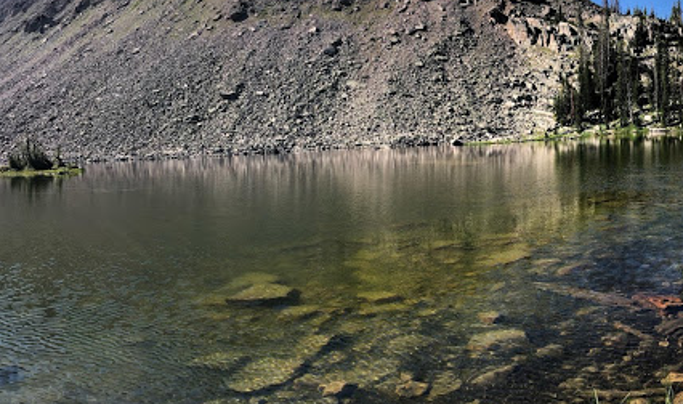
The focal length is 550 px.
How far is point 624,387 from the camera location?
9170mm

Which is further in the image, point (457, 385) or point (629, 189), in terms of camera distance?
point (629, 189)

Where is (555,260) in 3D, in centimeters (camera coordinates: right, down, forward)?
(707, 195, 1826)

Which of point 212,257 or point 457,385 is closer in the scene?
point 457,385

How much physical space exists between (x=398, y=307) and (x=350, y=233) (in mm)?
10982

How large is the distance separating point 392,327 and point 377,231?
12638mm

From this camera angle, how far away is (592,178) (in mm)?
42845

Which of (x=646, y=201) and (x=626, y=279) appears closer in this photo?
(x=626, y=279)

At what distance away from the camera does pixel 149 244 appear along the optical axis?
25.1 m

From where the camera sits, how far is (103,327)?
14.1 metres

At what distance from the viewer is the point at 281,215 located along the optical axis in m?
32.1

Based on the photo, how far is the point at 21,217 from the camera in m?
36.9

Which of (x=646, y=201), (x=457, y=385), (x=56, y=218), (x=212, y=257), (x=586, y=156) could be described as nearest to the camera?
(x=457, y=385)

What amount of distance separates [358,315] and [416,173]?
40601 mm

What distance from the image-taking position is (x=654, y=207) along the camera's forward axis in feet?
90.8

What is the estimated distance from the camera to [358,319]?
13.7m

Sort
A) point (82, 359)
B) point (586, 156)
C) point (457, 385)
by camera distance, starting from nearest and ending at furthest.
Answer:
point (457, 385)
point (82, 359)
point (586, 156)

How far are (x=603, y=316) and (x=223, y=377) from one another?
859 cm

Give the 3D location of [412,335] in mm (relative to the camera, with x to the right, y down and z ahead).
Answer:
(1602, 3023, 12336)

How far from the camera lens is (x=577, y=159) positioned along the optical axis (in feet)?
204

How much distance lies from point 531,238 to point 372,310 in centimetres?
1031

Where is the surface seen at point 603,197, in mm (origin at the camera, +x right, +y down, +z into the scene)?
(15291, -206, 32386)

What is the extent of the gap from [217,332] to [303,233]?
42.0 ft
